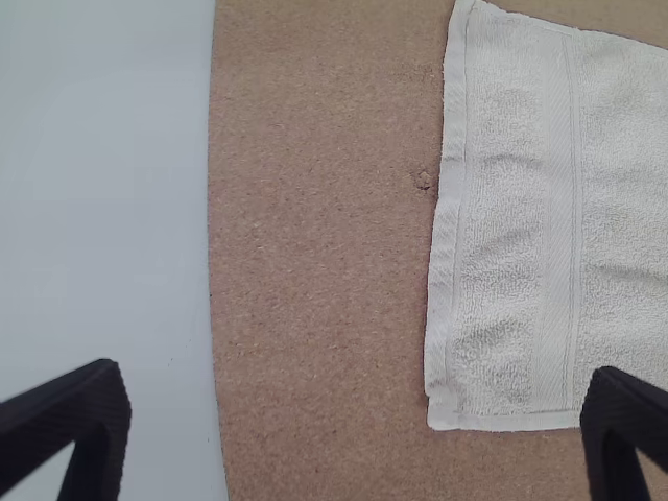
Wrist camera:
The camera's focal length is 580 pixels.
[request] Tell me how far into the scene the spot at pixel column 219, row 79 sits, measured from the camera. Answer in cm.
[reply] Approx. 33.0 centimetres
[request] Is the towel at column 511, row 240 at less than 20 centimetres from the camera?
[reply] No
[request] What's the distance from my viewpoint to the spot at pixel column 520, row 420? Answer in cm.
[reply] Approx. 28.8 centimetres
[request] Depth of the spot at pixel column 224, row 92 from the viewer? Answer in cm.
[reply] Approx. 32.8 centimetres
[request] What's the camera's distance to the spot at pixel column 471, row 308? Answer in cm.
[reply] Approx. 29.9 centimetres
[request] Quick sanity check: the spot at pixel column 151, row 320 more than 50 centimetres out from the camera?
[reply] No
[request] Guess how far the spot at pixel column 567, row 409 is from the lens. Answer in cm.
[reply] Approx. 28.9 centimetres
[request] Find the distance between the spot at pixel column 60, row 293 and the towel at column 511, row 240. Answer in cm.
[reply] Approx. 26.2 centimetres
